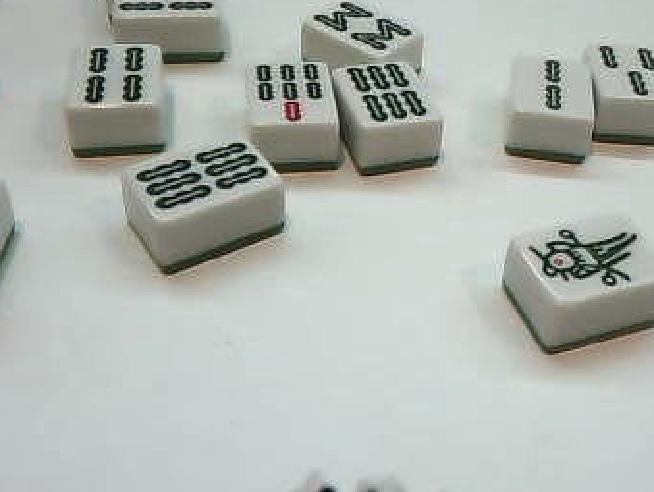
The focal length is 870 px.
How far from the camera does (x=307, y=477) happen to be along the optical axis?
0.232 metres

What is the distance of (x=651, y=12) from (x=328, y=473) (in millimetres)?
310

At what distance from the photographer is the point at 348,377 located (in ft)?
0.838

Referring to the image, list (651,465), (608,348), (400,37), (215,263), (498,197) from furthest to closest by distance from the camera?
1. (400,37)
2. (498,197)
3. (215,263)
4. (608,348)
5. (651,465)

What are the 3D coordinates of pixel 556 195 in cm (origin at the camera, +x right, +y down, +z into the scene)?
(8.5, -1.8, 31.7)

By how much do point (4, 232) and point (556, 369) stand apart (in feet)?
0.571

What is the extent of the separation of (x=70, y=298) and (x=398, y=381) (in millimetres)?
102

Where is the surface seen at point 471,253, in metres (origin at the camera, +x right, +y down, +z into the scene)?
(0.049, 0.003, 0.294)

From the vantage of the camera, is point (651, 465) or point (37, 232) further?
point (37, 232)

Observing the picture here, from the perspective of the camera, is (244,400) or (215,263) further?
(215,263)

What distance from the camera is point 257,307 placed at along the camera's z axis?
0.275 metres

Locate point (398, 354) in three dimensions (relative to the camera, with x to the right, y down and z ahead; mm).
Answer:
(21, 32, 262)

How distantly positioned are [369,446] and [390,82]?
0.148 meters

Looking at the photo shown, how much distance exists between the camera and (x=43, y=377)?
256 mm

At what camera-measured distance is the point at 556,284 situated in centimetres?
25.3

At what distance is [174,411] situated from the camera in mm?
247

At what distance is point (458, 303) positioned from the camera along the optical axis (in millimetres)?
277

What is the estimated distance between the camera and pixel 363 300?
0.910ft

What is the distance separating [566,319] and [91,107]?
6.98 inches

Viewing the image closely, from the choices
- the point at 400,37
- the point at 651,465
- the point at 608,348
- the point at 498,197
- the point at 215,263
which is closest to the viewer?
the point at 651,465

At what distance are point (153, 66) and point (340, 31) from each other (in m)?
0.077

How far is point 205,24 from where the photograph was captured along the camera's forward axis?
367 mm

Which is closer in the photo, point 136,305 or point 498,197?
point 136,305
